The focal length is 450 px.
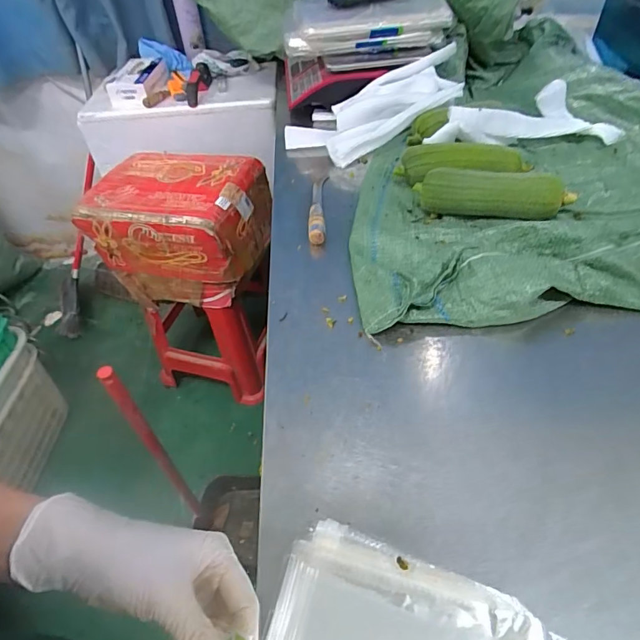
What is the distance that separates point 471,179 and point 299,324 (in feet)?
1.069

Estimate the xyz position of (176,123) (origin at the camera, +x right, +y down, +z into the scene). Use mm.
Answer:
(-402, -553, 1254)

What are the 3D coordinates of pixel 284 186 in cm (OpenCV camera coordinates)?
(-6.7, -24.7, 82.8)

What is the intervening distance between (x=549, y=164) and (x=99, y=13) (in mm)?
1323

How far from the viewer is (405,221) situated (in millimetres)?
676

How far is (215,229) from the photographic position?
3.283ft

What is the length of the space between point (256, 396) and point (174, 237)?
58.7cm

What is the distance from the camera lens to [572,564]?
1.203ft

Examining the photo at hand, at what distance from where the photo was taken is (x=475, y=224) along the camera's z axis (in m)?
0.662

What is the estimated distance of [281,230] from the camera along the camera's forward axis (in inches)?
28.16

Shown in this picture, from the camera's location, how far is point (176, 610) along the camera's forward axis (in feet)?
0.837

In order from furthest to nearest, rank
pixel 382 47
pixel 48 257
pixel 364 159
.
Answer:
1. pixel 48 257
2. pixel 382 47
3. pixel 364 159

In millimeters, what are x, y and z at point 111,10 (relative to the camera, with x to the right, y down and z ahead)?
(-604, -896, 1292)

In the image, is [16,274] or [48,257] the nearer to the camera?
[16,274]

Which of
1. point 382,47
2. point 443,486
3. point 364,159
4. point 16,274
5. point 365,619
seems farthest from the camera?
point 16,274

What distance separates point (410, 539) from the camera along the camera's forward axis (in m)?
0.380

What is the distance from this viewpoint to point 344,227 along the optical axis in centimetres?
69.7

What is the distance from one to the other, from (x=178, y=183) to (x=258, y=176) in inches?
7.93

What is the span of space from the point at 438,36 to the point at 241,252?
0.638 meters

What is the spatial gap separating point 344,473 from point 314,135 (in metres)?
0.695

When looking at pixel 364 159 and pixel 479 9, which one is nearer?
pixel 364 159

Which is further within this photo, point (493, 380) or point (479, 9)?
point (479, 9)

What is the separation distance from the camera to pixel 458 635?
32.2 centimetres
